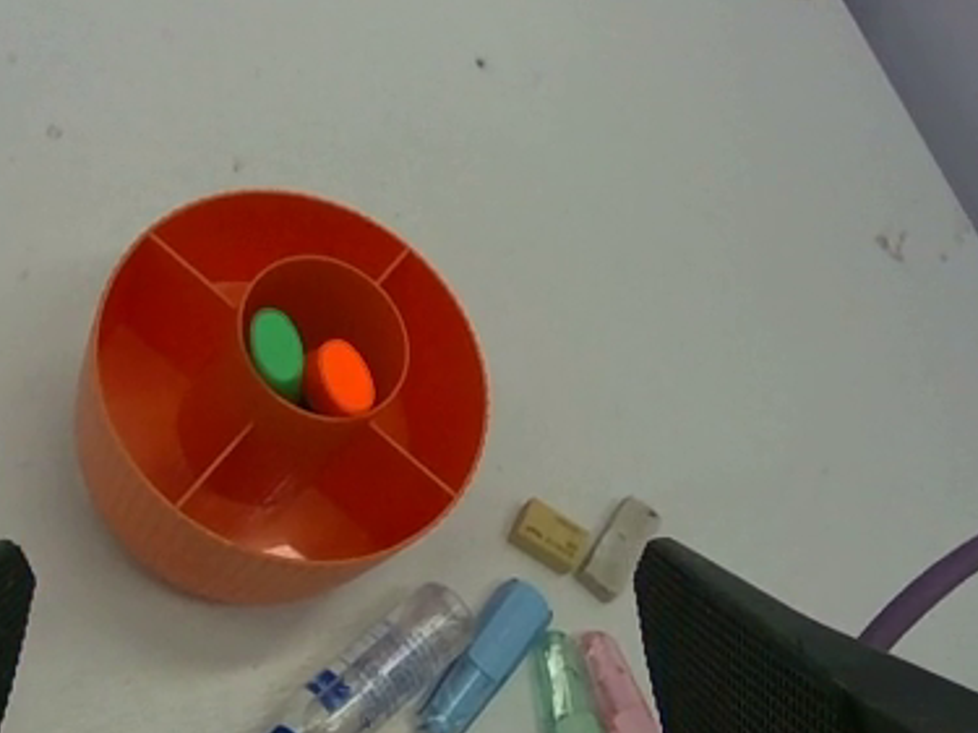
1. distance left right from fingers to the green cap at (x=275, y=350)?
23 millimeters left.
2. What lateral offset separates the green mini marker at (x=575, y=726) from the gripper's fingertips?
95 millimeters right.
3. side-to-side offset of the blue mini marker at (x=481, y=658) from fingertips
54 millimeters right.
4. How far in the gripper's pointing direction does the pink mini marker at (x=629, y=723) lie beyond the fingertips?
125 millimeters.
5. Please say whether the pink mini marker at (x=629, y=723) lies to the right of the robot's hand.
Yes.
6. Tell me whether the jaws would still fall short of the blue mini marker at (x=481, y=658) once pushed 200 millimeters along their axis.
No.
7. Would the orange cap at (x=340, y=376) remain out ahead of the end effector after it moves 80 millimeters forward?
Yes.
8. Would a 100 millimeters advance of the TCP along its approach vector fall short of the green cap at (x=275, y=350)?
Yes.
